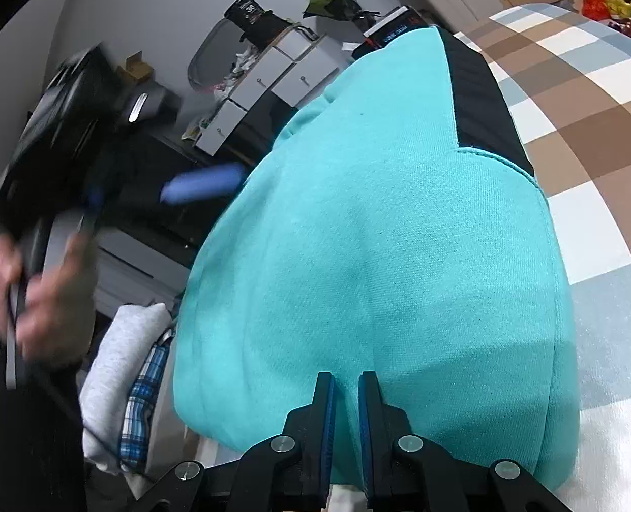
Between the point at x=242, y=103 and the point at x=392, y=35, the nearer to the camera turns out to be the point at x=392, y=35.
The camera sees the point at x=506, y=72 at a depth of 22.7 cm.
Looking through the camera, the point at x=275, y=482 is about 5.7 cm away.
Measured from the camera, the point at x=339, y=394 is 10.9 cm away.
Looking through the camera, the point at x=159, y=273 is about 274.2 cm away.
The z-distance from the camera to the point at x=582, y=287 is 10.3 cm.
